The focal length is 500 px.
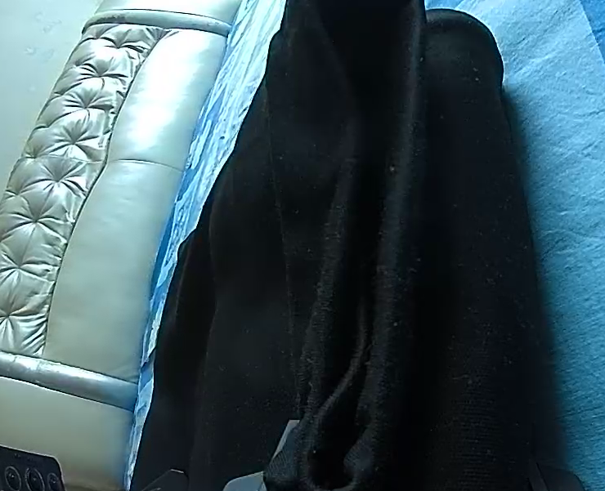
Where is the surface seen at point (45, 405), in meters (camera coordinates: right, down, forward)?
(-0.611, 0.338, 1.005)

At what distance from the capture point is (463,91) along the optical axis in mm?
120

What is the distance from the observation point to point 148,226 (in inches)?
50.32

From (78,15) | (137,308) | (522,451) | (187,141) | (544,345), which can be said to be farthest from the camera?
(78,15)

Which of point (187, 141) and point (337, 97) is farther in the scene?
point (187, 141)

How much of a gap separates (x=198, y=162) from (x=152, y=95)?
454 millimetres

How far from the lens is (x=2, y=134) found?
1541mm

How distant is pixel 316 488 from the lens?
0.086 metres

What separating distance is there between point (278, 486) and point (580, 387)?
2.62 inches

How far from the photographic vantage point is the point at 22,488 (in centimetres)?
26.6

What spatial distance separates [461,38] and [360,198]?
0.203ft

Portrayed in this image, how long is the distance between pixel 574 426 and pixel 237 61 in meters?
1.189

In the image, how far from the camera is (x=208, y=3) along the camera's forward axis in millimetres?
1684

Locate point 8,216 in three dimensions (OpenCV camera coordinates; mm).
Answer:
(-850, -107, 1256)

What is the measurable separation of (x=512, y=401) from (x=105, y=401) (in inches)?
44.60

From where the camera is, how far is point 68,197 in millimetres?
1295

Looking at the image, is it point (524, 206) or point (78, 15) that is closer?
point (524, 206)

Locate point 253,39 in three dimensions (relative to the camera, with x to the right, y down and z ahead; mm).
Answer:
(-118, -437, 1003)

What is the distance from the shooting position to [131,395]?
1080 millimetres

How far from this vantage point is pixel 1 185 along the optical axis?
1.475 meters

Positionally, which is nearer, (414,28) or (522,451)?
(522,451)

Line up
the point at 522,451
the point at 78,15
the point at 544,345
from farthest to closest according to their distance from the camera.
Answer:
1. the point at 78,15
2. the point at 544,345
3. the point at 522,451

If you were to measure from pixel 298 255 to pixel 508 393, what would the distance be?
0.062m
